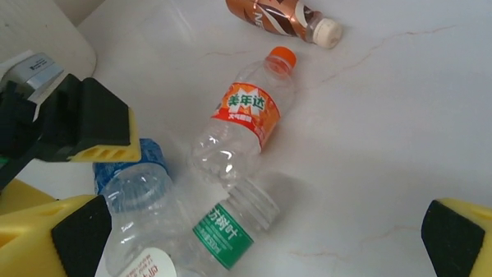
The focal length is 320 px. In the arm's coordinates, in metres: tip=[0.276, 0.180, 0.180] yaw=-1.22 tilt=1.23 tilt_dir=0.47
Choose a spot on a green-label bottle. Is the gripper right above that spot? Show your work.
Green-label bottle: at (223, 233)
Spot straight below the gripper: below the picture
Gap right in the picture ≈ -0.072 m
Gap up in the picture ≈ 0.044 m
Picture right, in the arm's axes = (cos(yaw), sin(yaw)) = (cos(-1.22), sin(-1.22)) = (0.344, -0.939)
Picture up, in the arm's axes = (-sin(yaw), cos(yaw)) = (0.939, 0.344)
Move = gap right · picture right + gap up · picture up = -0.072 · (0.344, -0.939) + 0.044 · (0.939, 0.344) = (0.017, 0.083) m
New position = tip + move = (0.276, 0.180) + (0.017, 0.083) = (0.293, 0.263) m
Distance to move = √(0.017² + 0.083²) = 0.085 m
Lined up (within 0.02 m)? 0.085 ≥ 0.02, so no
